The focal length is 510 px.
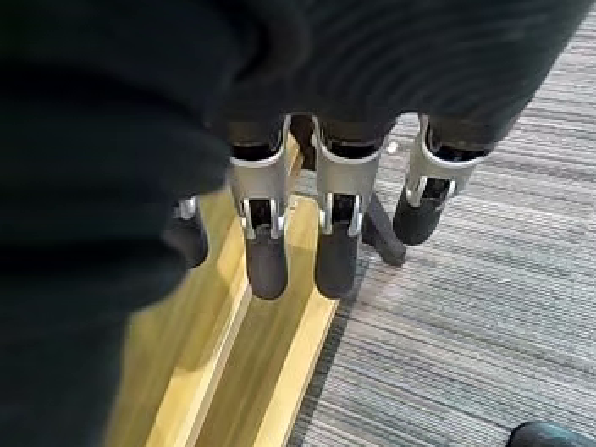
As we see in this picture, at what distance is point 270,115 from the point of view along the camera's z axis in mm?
85

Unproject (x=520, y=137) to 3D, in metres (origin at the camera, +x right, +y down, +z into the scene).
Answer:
(0.252, -0.095, 0.594)

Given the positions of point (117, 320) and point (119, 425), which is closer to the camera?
point (117, 320)

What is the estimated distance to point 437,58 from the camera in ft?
0.23

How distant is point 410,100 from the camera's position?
83 mm

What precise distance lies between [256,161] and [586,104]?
0.58 m

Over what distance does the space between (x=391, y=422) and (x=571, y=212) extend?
0.30m

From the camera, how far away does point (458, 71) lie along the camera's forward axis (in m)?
0.07

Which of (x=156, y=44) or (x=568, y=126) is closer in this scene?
(x=156, y=44)

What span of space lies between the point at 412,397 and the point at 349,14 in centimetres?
53.6

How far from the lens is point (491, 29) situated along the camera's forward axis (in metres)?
0.07

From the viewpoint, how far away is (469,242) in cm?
57.4

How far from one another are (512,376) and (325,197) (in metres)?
0.45

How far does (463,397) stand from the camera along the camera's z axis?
0.52 metres

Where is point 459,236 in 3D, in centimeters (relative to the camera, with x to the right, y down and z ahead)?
(18.4, 1.5, 58.1)

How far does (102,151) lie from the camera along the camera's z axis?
0.144 ft

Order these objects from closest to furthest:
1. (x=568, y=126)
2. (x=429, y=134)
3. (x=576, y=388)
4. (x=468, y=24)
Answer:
(x=468, y=24), (x=429, y=134), (x=576, y=388), (x=568, y=126)

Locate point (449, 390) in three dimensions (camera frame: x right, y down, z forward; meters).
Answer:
(0.164, 0.179, 0.527)

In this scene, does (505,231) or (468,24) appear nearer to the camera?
(468,24)

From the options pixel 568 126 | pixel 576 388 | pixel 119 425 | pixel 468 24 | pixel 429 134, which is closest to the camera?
pixel 468 24

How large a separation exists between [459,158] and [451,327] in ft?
1.48

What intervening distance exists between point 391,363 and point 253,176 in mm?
481

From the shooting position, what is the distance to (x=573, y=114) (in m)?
0.58
